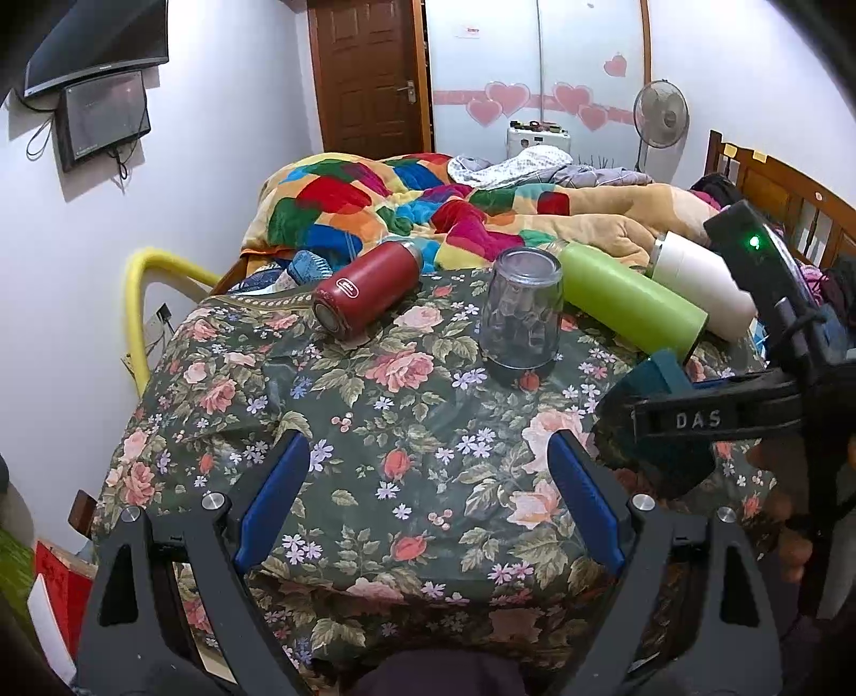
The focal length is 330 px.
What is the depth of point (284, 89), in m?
1.66
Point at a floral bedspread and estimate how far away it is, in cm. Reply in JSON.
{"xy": [429, 528], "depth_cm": 18.3}
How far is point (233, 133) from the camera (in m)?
1.27
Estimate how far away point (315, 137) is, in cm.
225.1
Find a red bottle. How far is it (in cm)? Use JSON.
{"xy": [358, 293], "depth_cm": 28.8}
